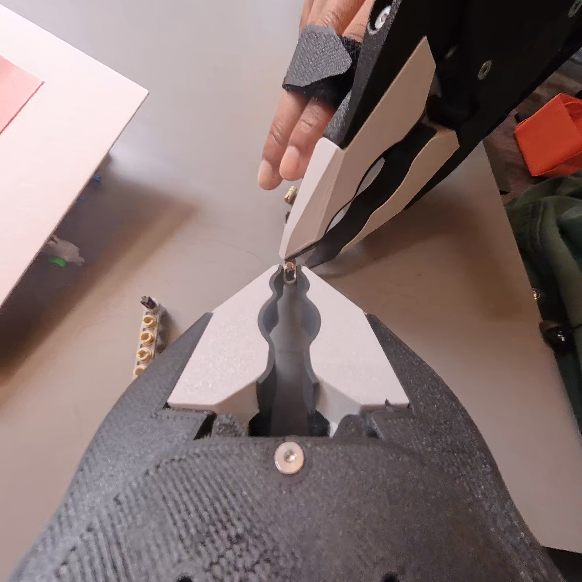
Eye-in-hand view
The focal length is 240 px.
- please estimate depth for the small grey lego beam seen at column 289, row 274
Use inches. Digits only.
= 5.8
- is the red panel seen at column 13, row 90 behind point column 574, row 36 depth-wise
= No.
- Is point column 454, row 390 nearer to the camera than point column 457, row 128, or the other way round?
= point column 457, row 128
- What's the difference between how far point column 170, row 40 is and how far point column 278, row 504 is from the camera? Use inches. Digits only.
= 6.1
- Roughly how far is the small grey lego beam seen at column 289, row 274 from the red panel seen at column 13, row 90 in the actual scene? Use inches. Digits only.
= 6.0
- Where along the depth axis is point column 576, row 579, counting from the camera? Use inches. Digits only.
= 5.3
